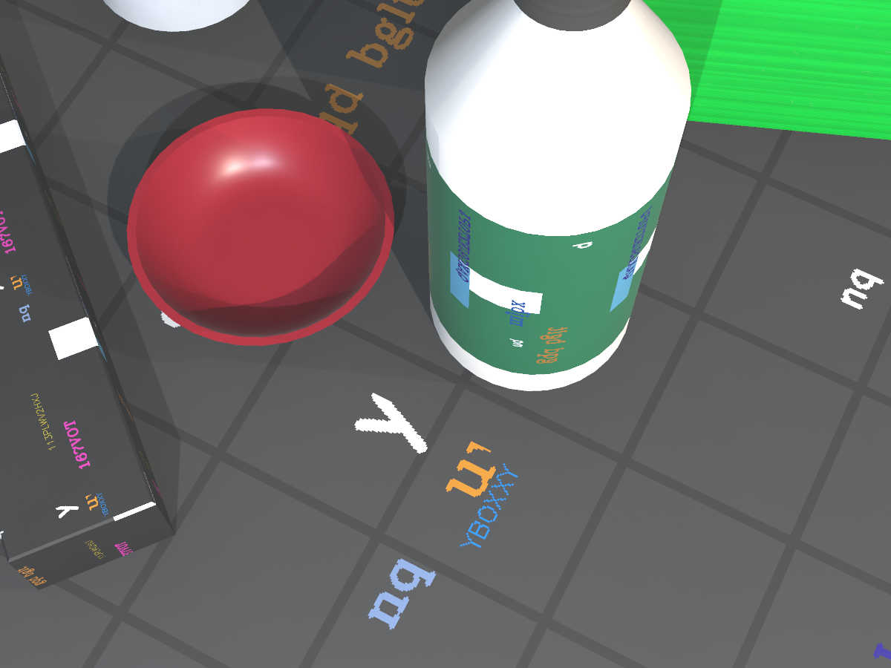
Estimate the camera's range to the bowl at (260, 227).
The camera is 0.505 m from the bowl at (260, 227).

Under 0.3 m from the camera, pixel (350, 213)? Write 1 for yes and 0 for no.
0

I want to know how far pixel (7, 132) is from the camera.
It's 0.483 m away.

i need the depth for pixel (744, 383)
Somewhere near 0.486 m.

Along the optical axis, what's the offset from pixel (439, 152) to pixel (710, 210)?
The gap is 0.134 m.

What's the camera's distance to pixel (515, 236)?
Depth: 0.384 m.

